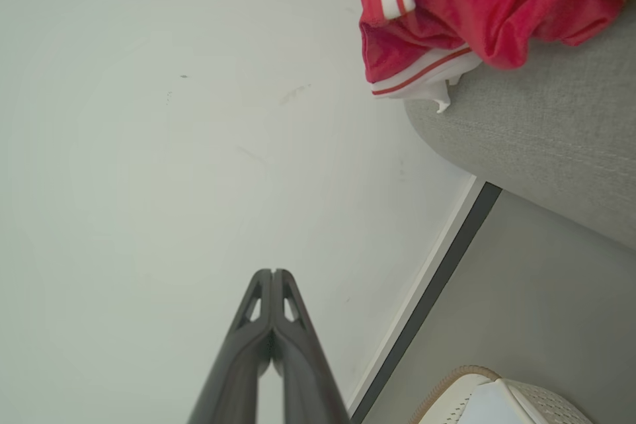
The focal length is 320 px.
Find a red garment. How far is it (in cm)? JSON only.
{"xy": [411, 23], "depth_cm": 18.6}
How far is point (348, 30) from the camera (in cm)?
45.2
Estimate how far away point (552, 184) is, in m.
0.210
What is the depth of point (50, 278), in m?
0.601
